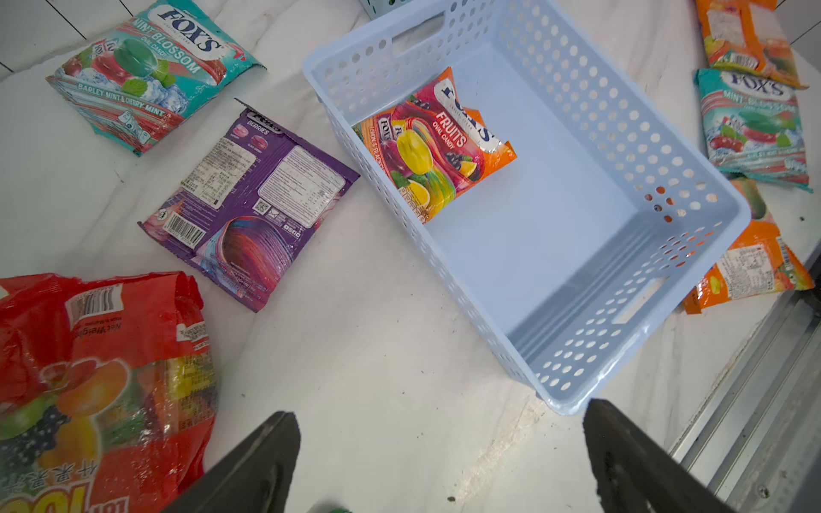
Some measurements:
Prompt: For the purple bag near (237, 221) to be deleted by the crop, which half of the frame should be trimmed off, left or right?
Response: left

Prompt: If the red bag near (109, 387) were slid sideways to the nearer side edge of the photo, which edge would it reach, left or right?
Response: left

